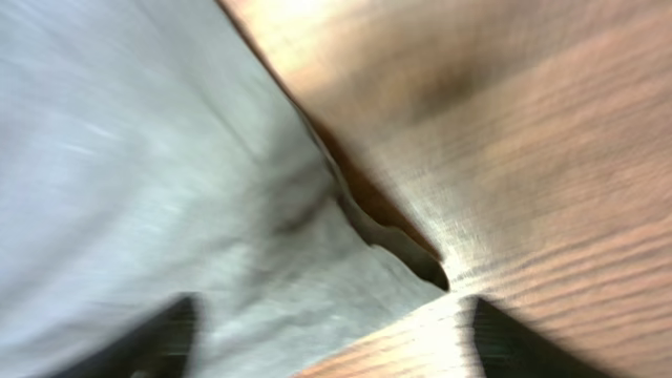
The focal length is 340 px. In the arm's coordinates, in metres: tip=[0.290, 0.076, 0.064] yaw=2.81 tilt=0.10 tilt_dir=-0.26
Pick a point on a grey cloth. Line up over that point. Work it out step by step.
Grey cloth: pixel (169, 188)
Spot straight below the gripper: (349, 197)
Offset right in the picture: about -0.091 m
Offset up in the picture: about -0.002 m
Picture right, in the arm's axes = (cos(yaw), sin(yaw)) = (cos(2.81), sin(2.81)) = (-0.946, 0.326)
Picture up, in the arm's axes = (-sin(yaw), cos(yaw)) = (-0.326, -0.946)
Move = offset right * picture right + offset up * picture up = -0.091 * (-0.946, 0.326) + (-0.002) * (-0.326, -0.946) = (0.087, -0.028) m
Target = tip + move = (0.290, 0.076) + (0.087, -0.028) = (0.377, 0.048) m
Length of the move = sqrt(0.087^2 + (-0.028)^2) = 0.091 m
Lined up before moving (within 0.02 m)? 0.091 >= 0.02, so no
